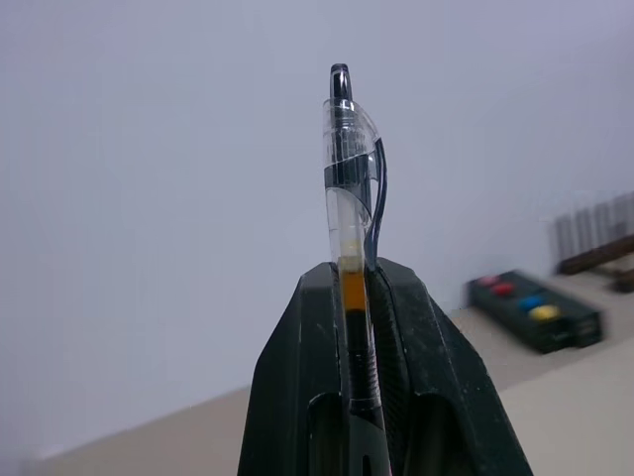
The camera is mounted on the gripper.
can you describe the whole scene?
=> a see-through pen with a dark clip and tip stands upright between two black gripper fingers. behind it is a plain pale wall above a beige surface. on the right, out of focus, there's a dark box-like thing with red, blue and yellow spots, and a brown item near a row of thin upright prongs.
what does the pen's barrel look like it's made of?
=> clear plastic
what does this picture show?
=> a dark gripper is holding a clear pen upright in front of a pale wall, with a few blurry objects off to the right.
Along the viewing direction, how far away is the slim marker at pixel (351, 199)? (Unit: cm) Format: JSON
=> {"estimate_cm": 9.5}
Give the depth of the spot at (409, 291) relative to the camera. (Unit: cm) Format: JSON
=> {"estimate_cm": 7.7}
